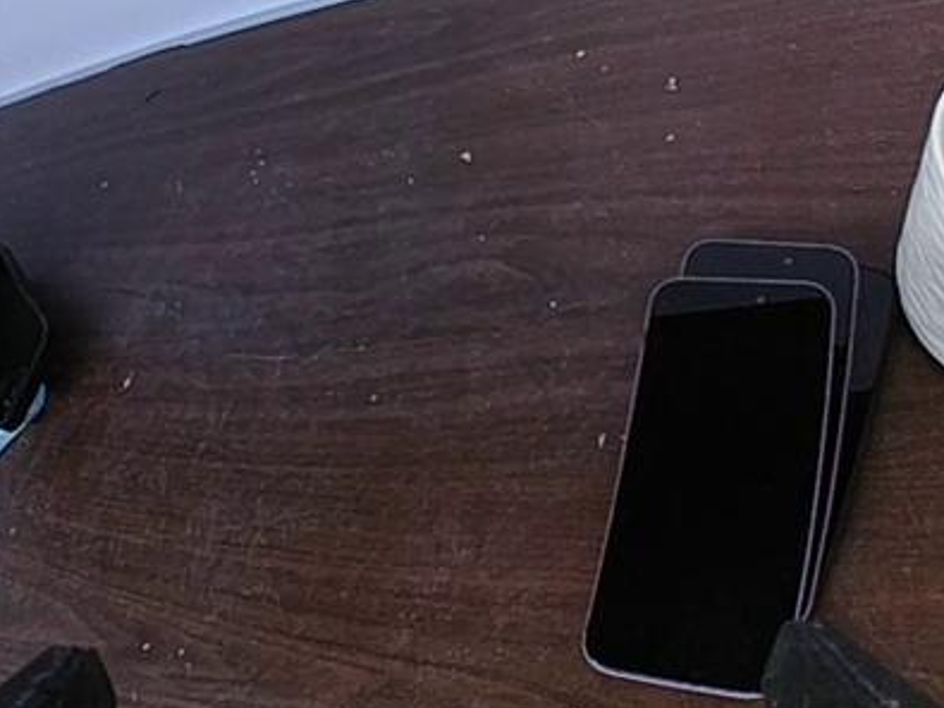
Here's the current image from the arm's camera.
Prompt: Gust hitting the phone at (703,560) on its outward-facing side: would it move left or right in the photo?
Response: left

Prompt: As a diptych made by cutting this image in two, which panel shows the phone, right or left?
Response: right

